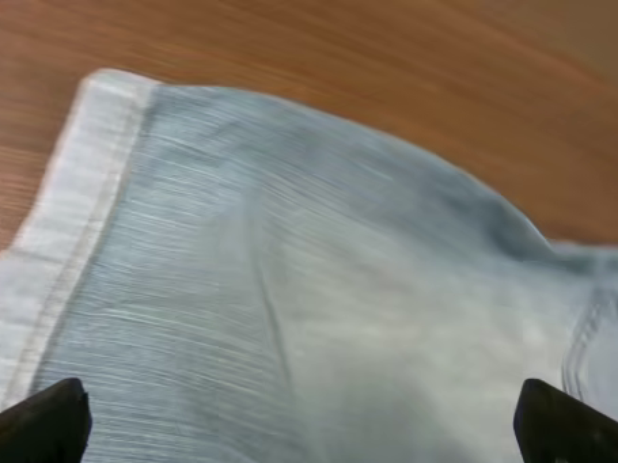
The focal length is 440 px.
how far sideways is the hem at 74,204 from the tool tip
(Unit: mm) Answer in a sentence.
For the fingers to line up with the hem at 74,204, the hand should shift 113 millimeters left.
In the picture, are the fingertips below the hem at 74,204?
Yes.
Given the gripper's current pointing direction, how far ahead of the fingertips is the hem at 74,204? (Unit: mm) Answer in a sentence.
To be level with the hem at 74,204, the gripper must still advance 131 millimeters.
